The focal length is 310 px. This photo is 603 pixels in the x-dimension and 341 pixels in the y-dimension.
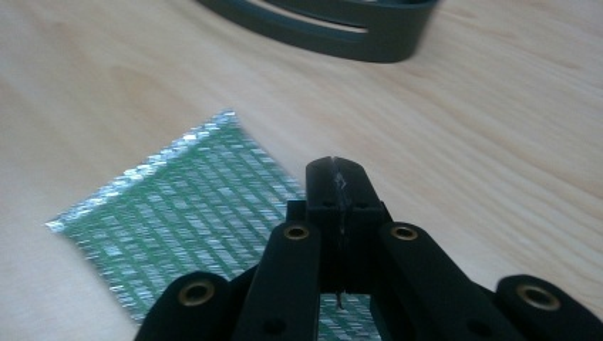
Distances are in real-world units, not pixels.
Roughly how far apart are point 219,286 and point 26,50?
22.3 centimetres

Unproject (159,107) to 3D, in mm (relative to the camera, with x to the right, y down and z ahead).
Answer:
(-81, -36, 178)

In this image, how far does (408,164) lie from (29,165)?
198 mm

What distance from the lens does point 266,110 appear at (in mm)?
184

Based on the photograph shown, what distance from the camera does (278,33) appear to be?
0.684ft

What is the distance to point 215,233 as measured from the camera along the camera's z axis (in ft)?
0.48

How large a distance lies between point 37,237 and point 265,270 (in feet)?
0.44

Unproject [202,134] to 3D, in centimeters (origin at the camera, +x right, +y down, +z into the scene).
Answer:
(-5.4, -2.0, 17.1)

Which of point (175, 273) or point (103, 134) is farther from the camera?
point (103, 134)

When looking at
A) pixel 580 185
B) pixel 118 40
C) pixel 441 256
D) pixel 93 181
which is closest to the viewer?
pixel 441 256

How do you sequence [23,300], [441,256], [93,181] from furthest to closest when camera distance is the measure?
1. [93,181]
2. [23,300]
3. [441,256]

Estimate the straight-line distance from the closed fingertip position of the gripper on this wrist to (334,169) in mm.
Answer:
12

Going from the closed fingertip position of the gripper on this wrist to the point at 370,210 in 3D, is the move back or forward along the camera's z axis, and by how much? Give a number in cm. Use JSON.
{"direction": "back", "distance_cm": 3.4}

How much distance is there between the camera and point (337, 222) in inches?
3.14

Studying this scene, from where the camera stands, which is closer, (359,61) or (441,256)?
(441,256)

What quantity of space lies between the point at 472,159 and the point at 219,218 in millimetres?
146

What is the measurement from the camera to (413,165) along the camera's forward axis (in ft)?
0.57

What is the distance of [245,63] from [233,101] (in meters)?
0.03

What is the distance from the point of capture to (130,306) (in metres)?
0.13

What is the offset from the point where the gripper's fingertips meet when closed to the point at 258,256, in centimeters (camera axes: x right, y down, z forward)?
(-2.8, 3.3, 2.9)

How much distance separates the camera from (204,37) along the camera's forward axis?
20.9 centimetres

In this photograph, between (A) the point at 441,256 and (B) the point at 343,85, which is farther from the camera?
(B) the point at 343,85

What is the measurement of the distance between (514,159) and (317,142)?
11.8cm

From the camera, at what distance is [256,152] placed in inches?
6.64

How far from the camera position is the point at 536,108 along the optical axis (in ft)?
0.67

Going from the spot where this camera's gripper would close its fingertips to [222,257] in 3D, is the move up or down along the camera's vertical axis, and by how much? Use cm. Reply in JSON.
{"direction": "down", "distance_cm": 3.3}

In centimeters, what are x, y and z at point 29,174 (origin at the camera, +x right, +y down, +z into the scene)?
(-13.4, 0.2, 15.1)
